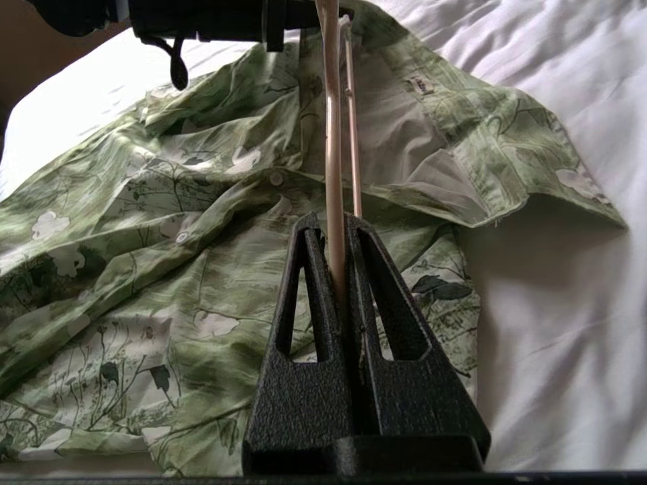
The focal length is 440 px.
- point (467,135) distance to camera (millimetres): 350
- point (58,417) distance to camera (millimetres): 313
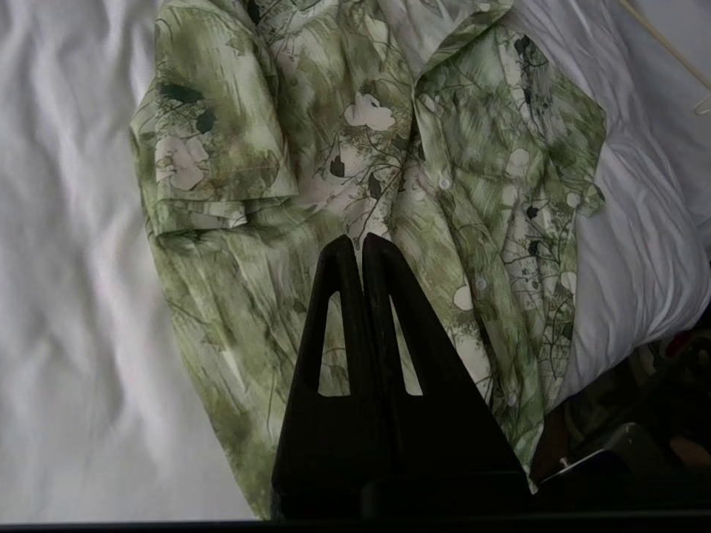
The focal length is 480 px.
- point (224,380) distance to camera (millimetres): 314
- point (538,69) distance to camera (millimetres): 603
